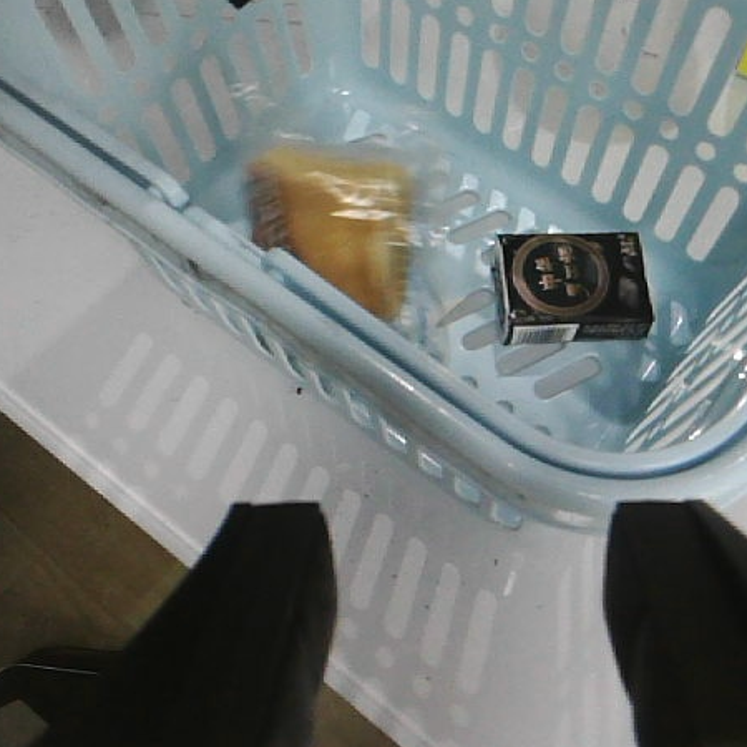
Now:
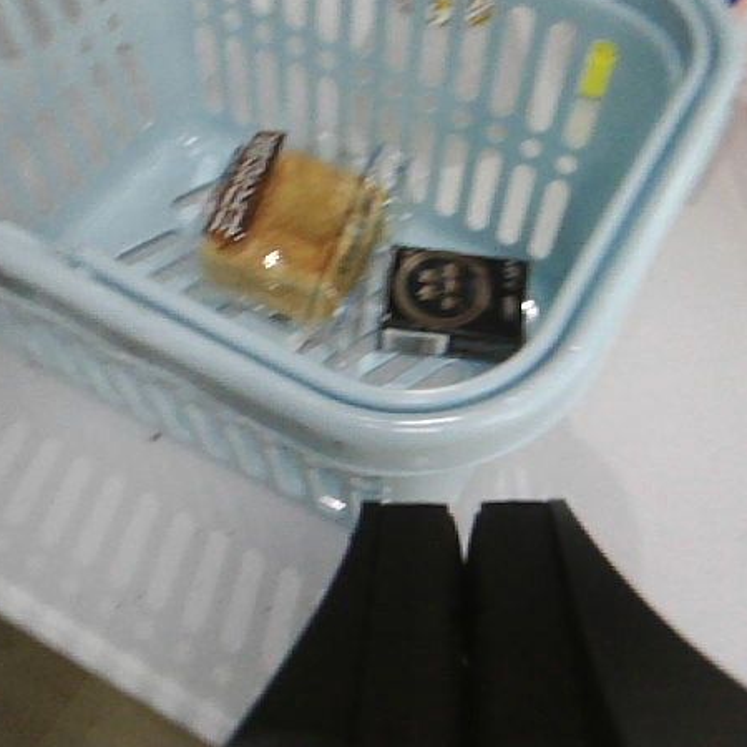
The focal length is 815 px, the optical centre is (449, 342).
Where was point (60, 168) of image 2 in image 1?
[223, 118]
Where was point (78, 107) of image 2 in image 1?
[246, 58]
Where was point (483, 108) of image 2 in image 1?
[660, 104]
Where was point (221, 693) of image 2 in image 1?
[346, 646]
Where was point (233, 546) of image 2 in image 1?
[362, 509]
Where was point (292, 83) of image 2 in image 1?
[457, 49]
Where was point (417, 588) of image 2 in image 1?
on the gripper
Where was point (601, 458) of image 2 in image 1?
hidden
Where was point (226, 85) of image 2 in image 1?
[388, 41]
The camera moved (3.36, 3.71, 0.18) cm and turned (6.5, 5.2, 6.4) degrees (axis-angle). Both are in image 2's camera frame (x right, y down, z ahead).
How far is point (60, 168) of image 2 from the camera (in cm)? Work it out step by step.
Same point in image 1: (223, 118)
Lens distortion: small
With the camera's turn undone = (223, 118) rotated by (-6.5, -5.2, -6.4) degrees = (128, 240)
Shift in y = 240 - 168 = 72 px
Pixels from centre = 240 - 342 = -102 px
Depth = (focal length * move down - pixels from centre * move ahead) / shift = (815 * 3.71 - (-102) * 0.18) / 72 = (3023.65 - (-18.36)) / 72 = 3042.01 / 72 = 42.3 cm
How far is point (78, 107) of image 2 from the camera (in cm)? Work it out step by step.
Same point in image 1: (246, 58)
Lens distortion: small
With the camera's turn undone = (246, 58) rotated by (-6.5, -5.2, -6.4) degrees = (148, 180)
Shift in y = 180 - 107 = 73 px
Pixels from centre = 180 - 342 = -162 px
Depth = (focal length * move down - pixels from centre * move ahead) / shift = (815 * 3.71 - (-162) * 0.18) / 73 = (3023.65 - (-29.16)) / 73 = 3052.81 / 73 = 41.8 cm
